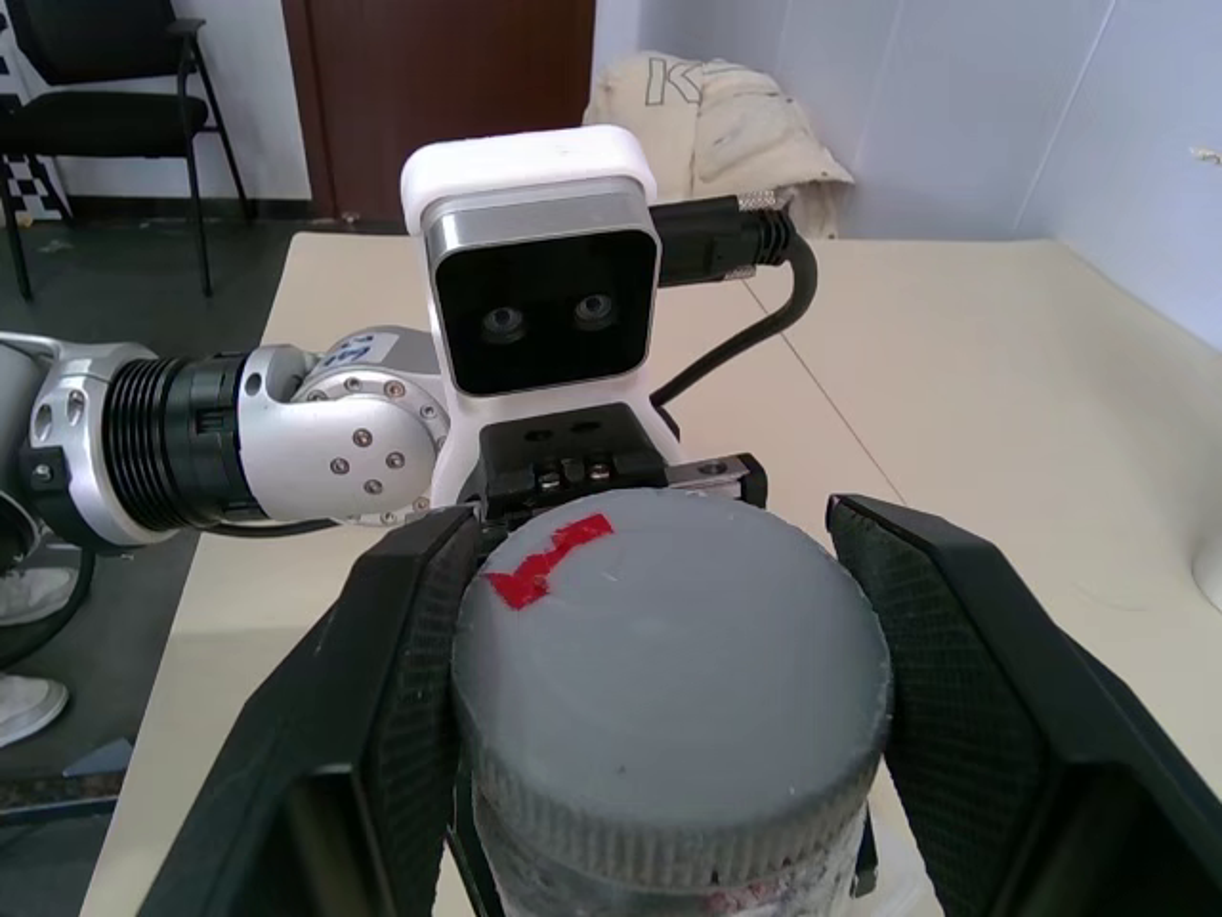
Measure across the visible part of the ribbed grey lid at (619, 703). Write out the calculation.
Real size ≈ 4.3 cm
Edge pixels: (457, 703), (890, 703)
Apparent size = 890 - 457 = 433 px
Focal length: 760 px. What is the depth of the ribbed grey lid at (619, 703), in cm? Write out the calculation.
Distance = focal length · real size / apparent size = 760 · 4.3 / 433 = 7.5 cm
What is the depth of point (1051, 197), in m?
0.870
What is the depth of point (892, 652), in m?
0.085
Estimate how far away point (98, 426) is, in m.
0.218
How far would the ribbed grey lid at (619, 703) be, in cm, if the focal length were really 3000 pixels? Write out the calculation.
Distance = focal length · real size / apparent size = 3000 · 4.3 / 433 = 29.8 cm
